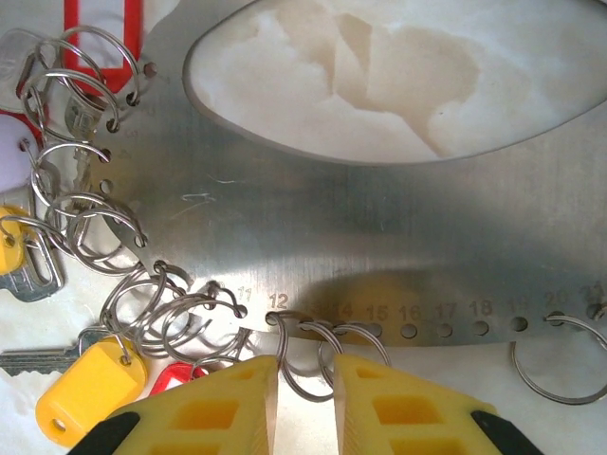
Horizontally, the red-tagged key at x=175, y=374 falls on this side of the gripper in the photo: left
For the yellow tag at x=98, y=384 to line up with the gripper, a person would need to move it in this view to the right.
